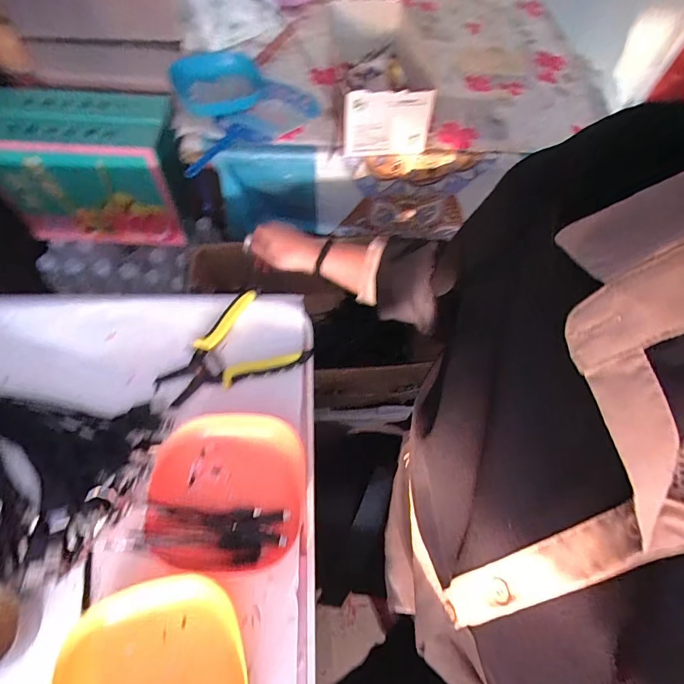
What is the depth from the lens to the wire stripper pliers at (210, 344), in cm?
46.7
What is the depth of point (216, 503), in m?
0.369
